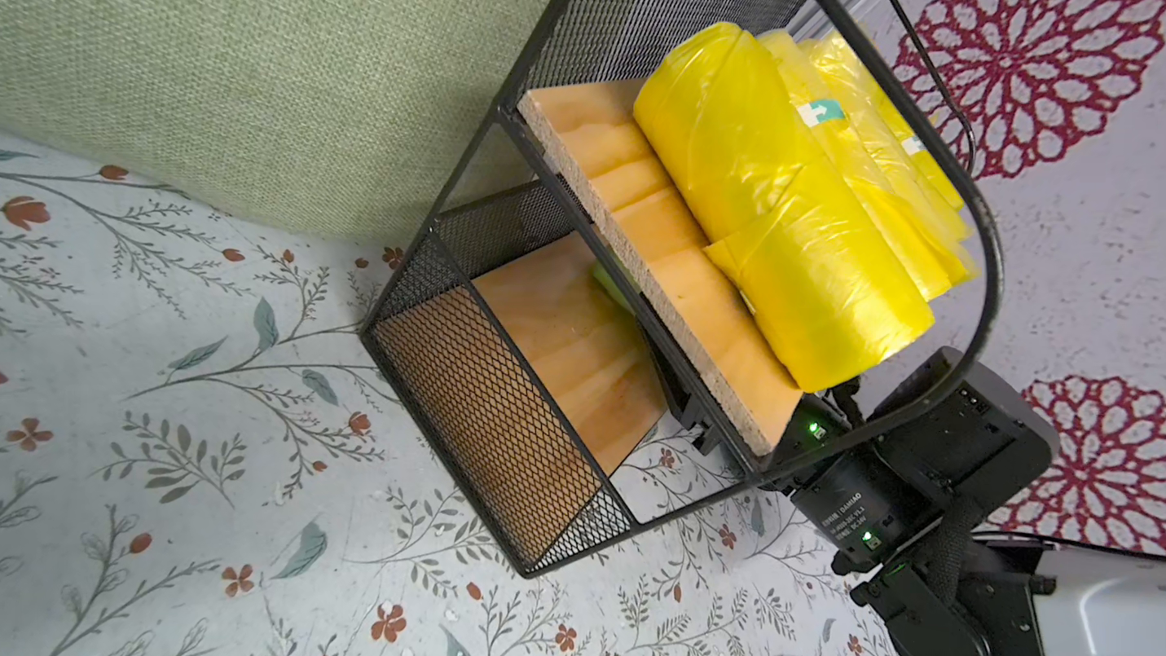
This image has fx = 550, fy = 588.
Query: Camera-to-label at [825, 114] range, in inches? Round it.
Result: About 9 inches from the camera.
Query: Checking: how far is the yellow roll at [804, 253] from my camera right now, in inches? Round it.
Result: About 8 inches from the camera.
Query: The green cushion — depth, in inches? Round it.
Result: Roughly 8 inches.
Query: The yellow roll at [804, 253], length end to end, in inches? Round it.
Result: It comes to about 5 inches.
